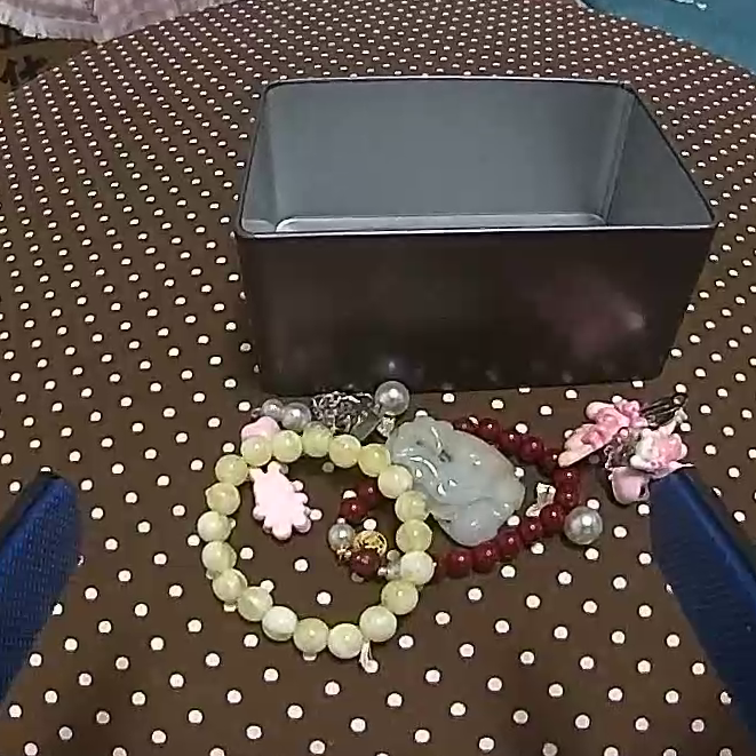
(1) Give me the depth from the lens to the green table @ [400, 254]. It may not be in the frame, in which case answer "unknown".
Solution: unknown
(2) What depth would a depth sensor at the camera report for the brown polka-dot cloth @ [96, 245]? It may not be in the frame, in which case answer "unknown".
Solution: 0.300 m
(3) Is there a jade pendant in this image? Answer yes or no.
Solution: yes
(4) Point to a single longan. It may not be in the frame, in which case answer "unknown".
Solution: unknown
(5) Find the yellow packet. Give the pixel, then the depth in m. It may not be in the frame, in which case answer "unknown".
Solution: unknown
